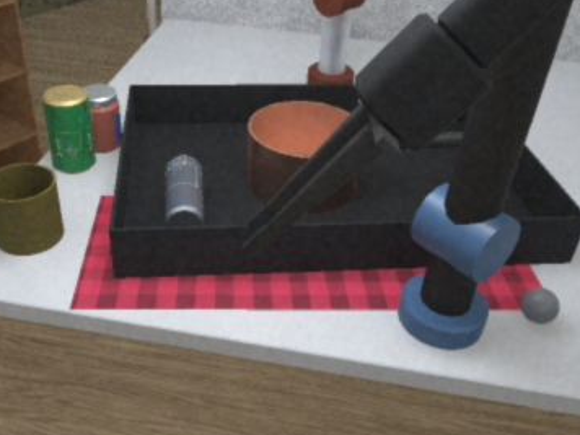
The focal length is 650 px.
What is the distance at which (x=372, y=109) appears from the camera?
0.393 meters

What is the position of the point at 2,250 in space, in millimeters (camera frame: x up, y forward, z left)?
(-41, 822, 371)

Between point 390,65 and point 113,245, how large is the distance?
1.575 ft

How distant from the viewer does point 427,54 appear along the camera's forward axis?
14.83 inches

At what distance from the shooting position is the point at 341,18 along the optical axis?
1.188m

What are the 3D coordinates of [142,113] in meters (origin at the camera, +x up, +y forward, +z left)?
(0.180, 1.098, 0.253)

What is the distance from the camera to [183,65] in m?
1.327

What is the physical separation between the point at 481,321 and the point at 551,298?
0.096 m

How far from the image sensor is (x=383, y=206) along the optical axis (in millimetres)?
961

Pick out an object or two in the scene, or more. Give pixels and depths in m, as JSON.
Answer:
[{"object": "jar", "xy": [105, 118], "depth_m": 0.991}, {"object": "ball", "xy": [540, 305], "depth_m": 0.766}, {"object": "can", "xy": [69, 129], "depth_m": 0.928}]

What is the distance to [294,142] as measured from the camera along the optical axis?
1.047 m

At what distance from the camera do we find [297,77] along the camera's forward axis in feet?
4.323

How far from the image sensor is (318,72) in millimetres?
1259
